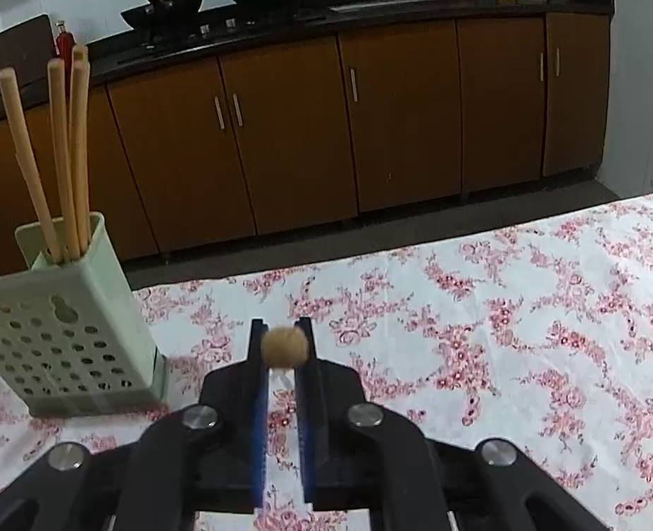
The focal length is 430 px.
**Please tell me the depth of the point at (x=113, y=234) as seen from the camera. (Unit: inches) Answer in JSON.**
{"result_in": 57.0}

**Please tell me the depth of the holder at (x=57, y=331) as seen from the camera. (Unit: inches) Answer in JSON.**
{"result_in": 9.3}

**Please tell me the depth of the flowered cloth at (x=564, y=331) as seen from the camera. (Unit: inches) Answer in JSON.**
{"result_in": 12.3}

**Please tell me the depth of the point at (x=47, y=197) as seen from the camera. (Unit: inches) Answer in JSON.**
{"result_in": 51.1}

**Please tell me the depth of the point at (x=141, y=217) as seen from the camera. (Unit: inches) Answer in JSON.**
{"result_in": 56.2}

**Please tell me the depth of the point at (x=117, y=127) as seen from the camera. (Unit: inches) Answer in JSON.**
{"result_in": 48.3}

